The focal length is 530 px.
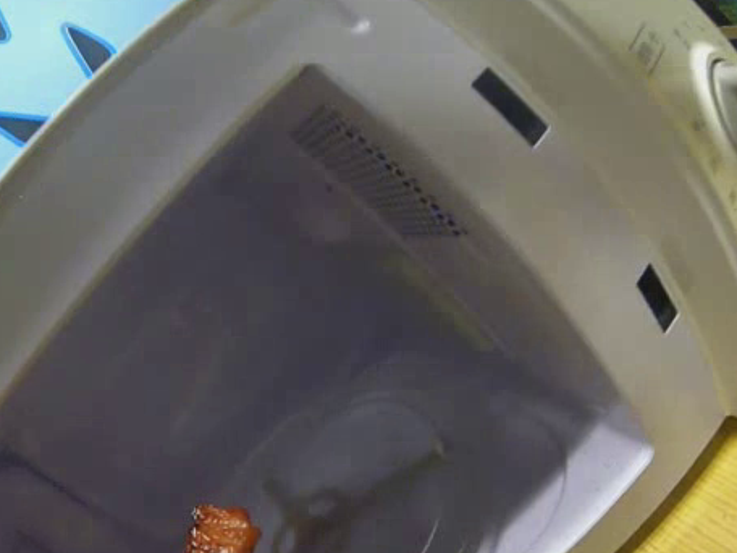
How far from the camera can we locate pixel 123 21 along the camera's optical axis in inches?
17.29

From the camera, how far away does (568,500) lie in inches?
6.77

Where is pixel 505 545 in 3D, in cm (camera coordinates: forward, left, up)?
(17.5, -6.0, -11.1)

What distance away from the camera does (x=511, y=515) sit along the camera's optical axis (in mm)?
186

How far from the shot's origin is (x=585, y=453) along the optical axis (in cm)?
18.2

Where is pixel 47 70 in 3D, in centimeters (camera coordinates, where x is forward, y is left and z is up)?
(42.9, 29.4, 26.0)

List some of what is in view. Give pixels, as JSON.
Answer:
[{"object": "glass turntable", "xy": [406, 497]}, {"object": "microwave", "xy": [454, 92]}]

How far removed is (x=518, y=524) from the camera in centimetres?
18.0

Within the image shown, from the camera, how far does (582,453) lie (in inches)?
7.18

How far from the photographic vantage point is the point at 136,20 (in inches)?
17.39

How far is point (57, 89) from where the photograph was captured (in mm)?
434
